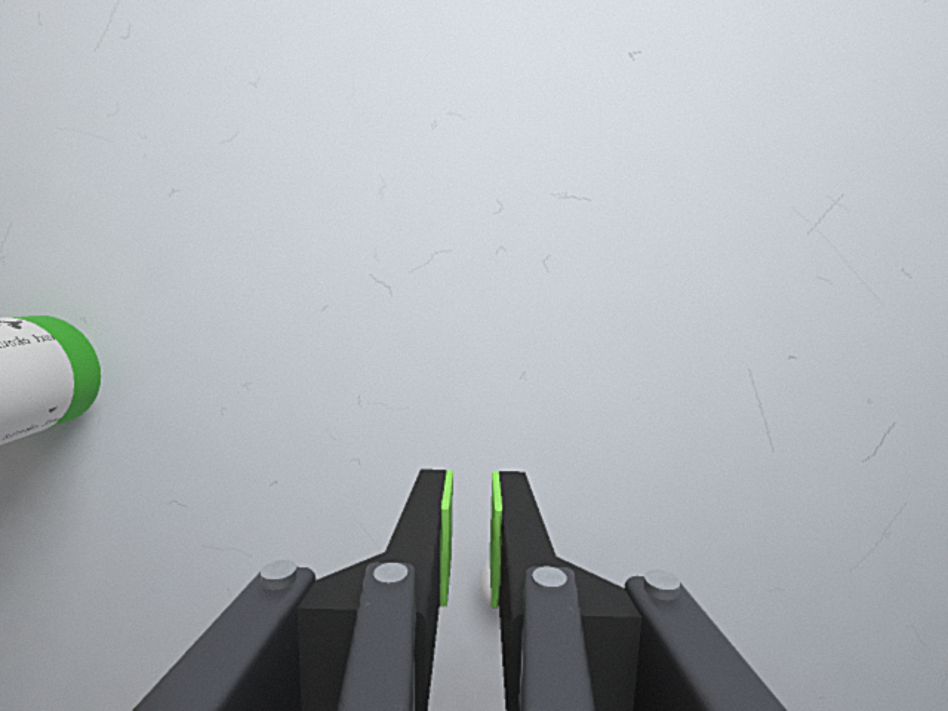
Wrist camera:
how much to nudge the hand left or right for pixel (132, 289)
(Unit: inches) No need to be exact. left: 6
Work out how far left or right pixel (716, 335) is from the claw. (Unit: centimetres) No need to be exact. right: 10
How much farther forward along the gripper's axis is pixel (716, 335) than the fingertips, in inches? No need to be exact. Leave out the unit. 4
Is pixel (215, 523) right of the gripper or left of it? left
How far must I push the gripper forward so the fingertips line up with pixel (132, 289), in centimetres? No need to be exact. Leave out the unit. 11
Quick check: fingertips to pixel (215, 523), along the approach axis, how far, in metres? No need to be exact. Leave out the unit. 0.11
